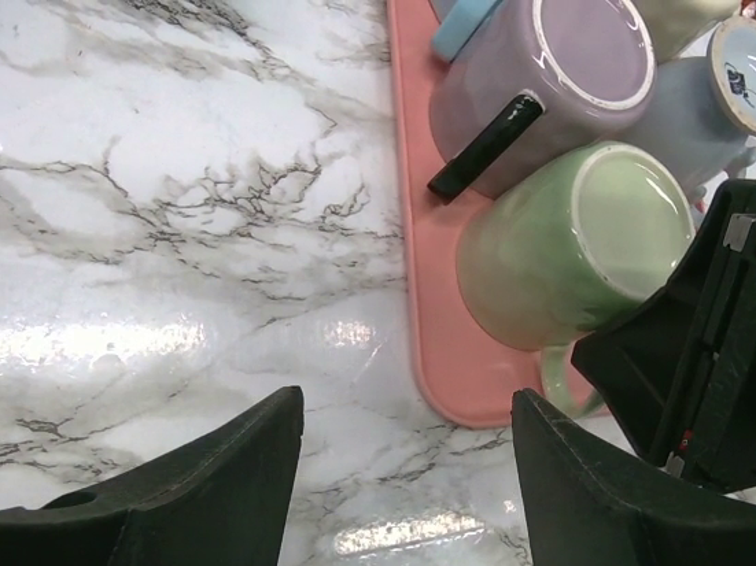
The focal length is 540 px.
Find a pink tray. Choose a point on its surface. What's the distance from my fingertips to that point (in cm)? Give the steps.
Where the fingertips would meet: at (405, 403), depth ≈ 14.9 cm
Pink tray: at (469, 376), depth ≈ 28.6 cm
Forward = object depth - fingertip depth = 28.6 - 14.9 = 13.7 cm
Right of the fingertips ≈ 2.8 cm
Down from the fingertips ≈ 0.3 cm
Total distance = √(forward² + right² + down²) = √(13.7² + 2.8² + 0.3²) = 14.0 cm
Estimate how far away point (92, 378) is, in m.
0.219
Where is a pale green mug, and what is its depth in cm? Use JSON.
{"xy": [576, 245], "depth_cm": 21.8}
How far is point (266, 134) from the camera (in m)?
0.264
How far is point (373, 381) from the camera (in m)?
0.267
